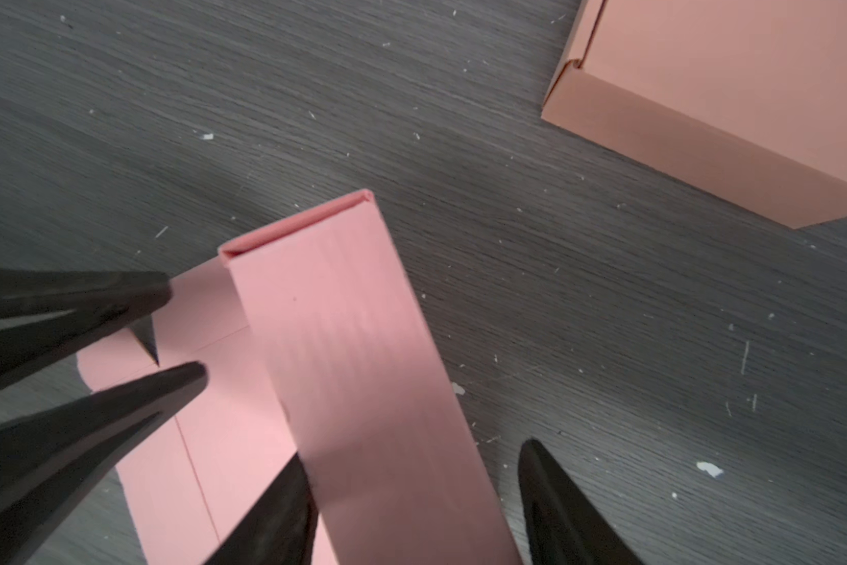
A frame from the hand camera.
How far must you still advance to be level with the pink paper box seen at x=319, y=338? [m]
0.007 m
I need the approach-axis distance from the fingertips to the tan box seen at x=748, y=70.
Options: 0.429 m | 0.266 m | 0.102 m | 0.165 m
0.102 m
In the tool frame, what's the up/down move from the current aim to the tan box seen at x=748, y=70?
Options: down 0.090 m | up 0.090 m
up 0.090 m
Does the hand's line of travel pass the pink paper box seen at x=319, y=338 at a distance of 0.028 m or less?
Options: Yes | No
No
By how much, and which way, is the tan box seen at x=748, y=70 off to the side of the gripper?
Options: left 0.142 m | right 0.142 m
right 0.142 m
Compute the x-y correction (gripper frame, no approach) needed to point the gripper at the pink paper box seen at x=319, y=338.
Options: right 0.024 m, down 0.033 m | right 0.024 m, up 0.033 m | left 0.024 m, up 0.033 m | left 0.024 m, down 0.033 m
left 0.024 m, up 0.033 m
